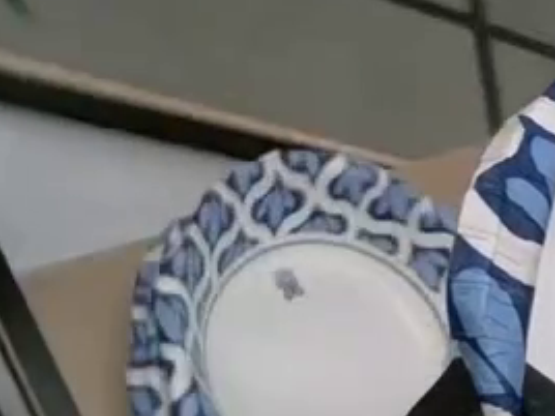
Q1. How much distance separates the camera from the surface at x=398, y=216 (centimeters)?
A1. 35.5 centimeters.

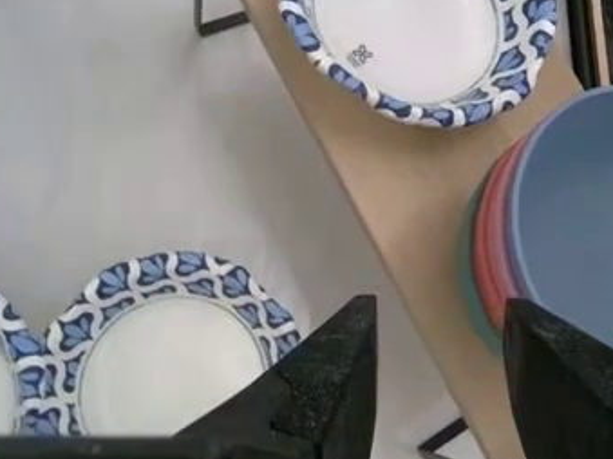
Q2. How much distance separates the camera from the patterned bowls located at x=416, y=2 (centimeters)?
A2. 37.5 centimeters.

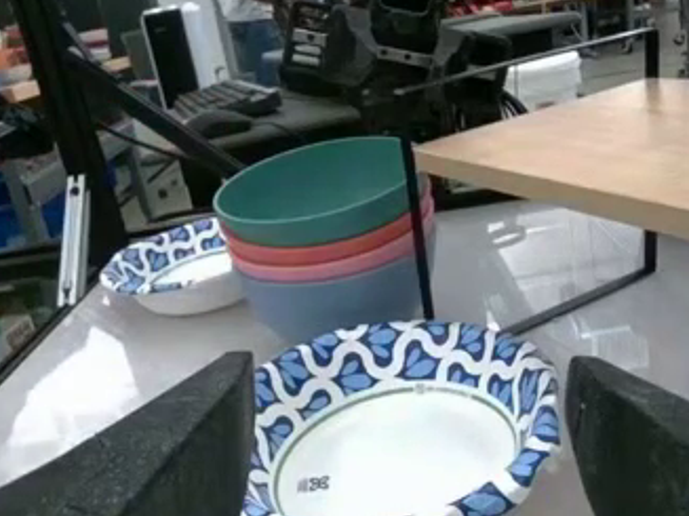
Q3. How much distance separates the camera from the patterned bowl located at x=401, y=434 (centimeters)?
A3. 37.8 centimeters.

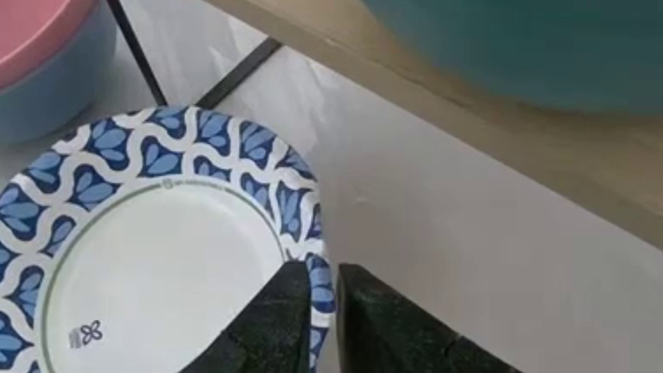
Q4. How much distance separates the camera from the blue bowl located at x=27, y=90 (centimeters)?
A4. 28.2 centimeters.

